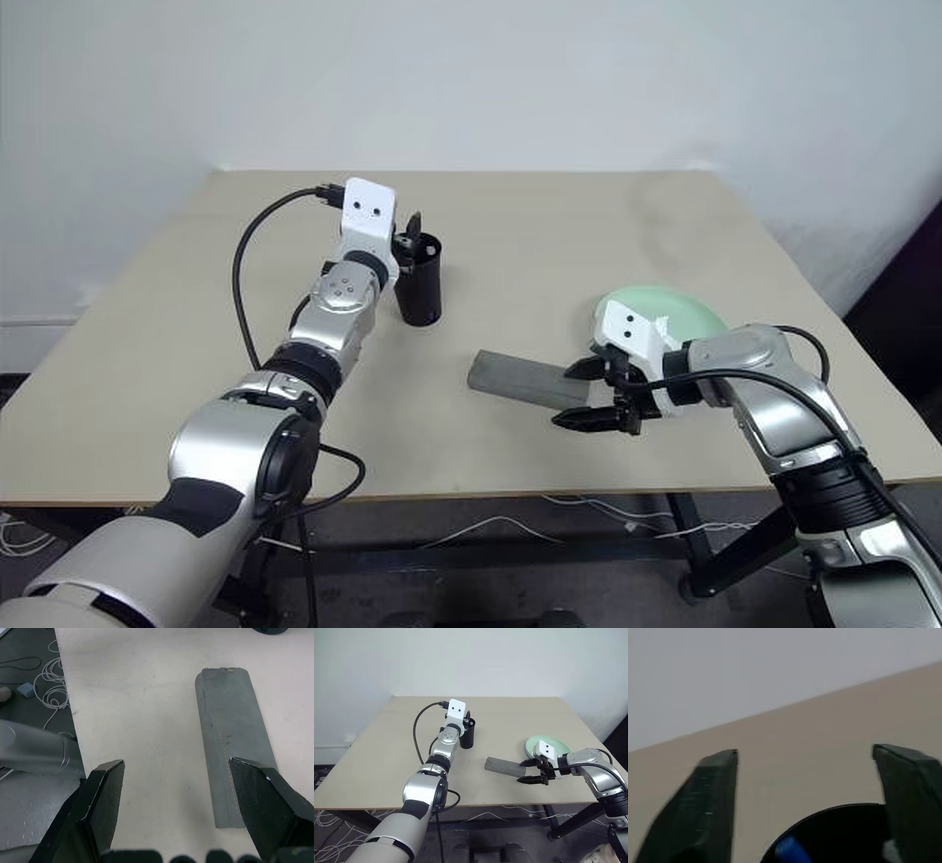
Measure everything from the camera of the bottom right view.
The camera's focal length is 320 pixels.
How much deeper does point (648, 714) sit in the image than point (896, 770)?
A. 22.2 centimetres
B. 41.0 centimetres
B.
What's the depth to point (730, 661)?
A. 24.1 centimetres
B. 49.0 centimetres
B.
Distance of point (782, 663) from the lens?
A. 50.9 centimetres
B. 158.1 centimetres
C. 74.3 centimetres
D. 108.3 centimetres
A.
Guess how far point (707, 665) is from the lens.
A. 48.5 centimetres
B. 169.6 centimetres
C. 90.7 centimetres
A.
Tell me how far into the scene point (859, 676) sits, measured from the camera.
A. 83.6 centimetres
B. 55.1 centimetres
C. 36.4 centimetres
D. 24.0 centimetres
B.
